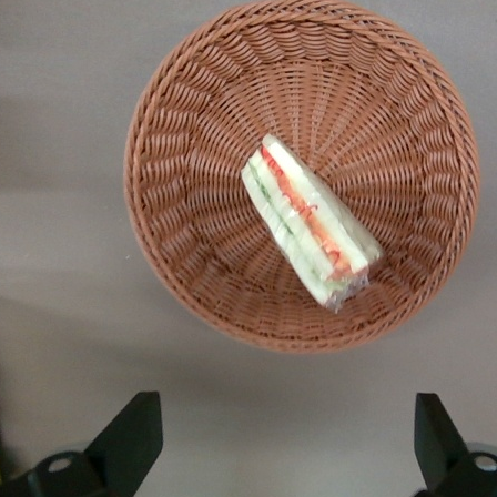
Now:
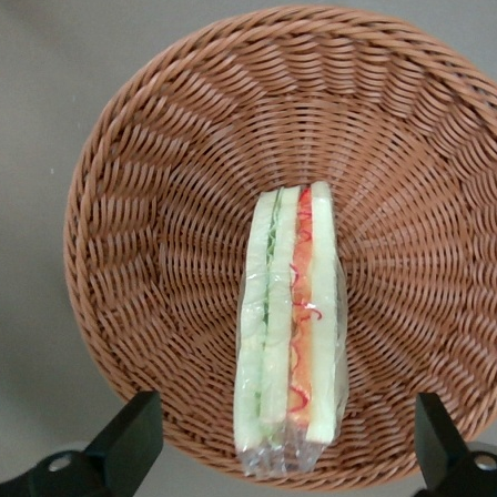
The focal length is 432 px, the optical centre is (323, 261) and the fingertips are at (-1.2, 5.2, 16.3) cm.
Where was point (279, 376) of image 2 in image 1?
[316, 253]
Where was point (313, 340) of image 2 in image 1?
[320, 220]
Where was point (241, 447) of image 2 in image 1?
[322, 302]
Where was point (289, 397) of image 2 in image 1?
[329, 259]
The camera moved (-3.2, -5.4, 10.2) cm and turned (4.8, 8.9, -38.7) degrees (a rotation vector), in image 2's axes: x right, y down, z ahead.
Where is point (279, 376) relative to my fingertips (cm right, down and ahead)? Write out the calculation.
Match in image 1: (316, 253)
Lens distortion: small
With the camera's turn undone = (316, 253) rotated by (-4.8, -8.9, 38.7) degrees = (248, 262)
Disparity in y = 262 - 376 = -114 px
Pixels from centre = 262 - 261 = 1 px
Depth = (focal length × move down - pixels from centre × move ahead) / disparity = (432 × (-5.4) - 1 × 10.2) / (-114) = (-2332.8 - 10.2) / (-114) = -2343 / (-114) = 20.6 cm
Right of the camera = (x - centre x) × depth / focal length = (279 - 323) × 20.6 / 432 = -2.1 cm
Down from the camera = (y - centre y) × depth / focal length = (376 - 261) × 20.6 / 432 = 5.5 cm
Offset = (right, down, depth) - fingertips = (-2.1, 5.5, 20.6) - (-1.2, 5.2, 16.3) = (-0.9, 0.3, 4.3) cm
Between the fingers? no
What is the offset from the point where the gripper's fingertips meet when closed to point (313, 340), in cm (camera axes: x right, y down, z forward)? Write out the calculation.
Match in image 1: (320, 220)
Lens distortion: small
With the camera's turn undone = (320, 220) rotated by (-4.8, -8.9, 38.7) degrees = (272, 239)
Disparity in y = 239 - 340 = -101 px
Pixels from centre = 239 - 261 = -22 px
Depth = (focal length × move down - pixels from centre × move ahead) / disparity = (432 × (-5.4) - (-22) × 10.2) / (-101) = (-2332.8 - (-224.4)) / (-101) = -2108.4 / (-101) = 20.9 cm
Right of the camera = (x - centre x) × depth / focal length = (313 - 323) × 20.9 / 432 = -0.5 cm
Down from the camera = (y - centre y) × depth / focal length = (340 - 261) × 20.9 / 432 = 3.8 cm
Offset = (right, down, depth) - fingertips = (-0.5, 3.8, 20.9) - (-1.2, 5.2, 16.3) = (0.7, -1.4, 4.6) cm
Between the fingers? no
